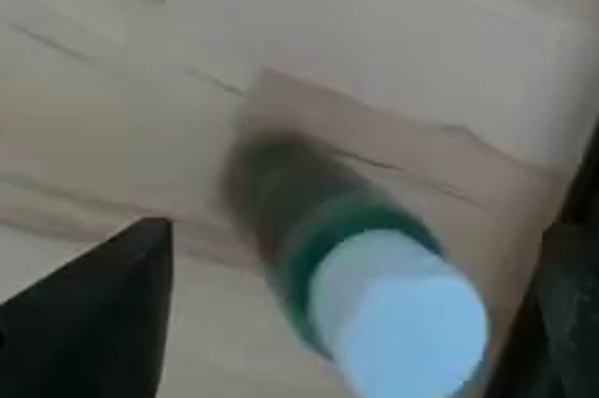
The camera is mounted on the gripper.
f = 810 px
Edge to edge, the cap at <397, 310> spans 32 millimetres.
